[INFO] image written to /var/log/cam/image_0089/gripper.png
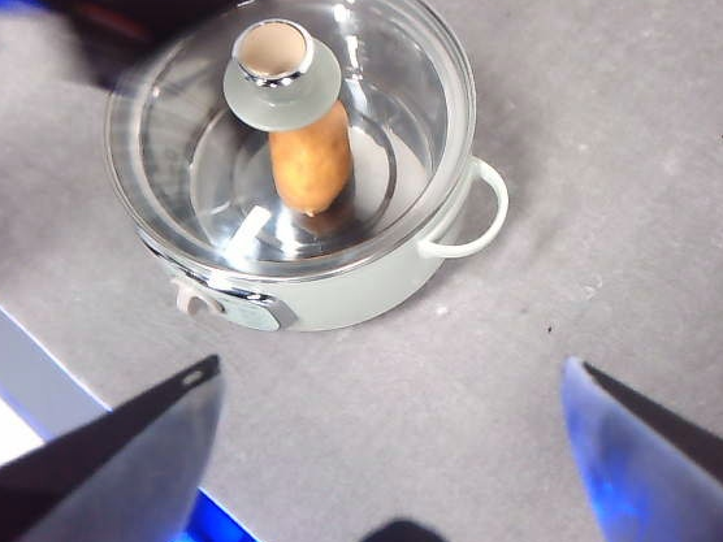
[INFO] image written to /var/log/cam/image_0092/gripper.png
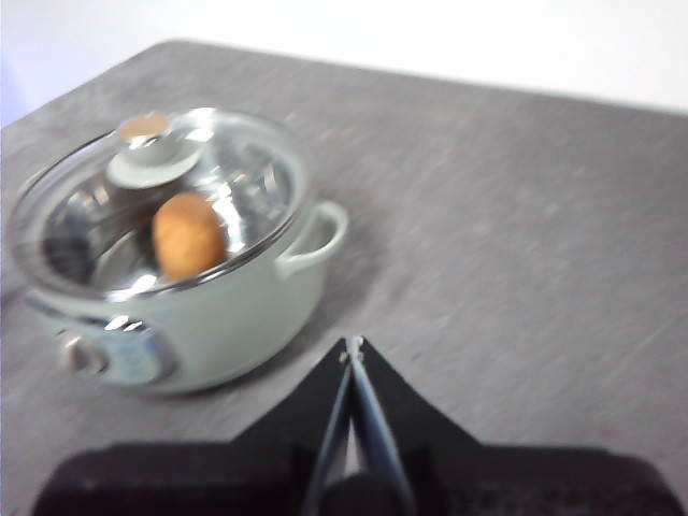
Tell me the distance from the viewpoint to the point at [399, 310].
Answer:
47.2 centimetres
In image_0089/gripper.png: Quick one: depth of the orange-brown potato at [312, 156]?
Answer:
40.8 centimetres
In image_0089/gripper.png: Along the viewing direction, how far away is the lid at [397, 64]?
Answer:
42.5 centimetres
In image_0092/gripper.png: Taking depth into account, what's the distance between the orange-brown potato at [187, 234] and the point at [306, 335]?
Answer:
14.2 centimetres
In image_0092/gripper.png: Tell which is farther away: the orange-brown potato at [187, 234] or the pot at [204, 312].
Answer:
the orange-brown potato
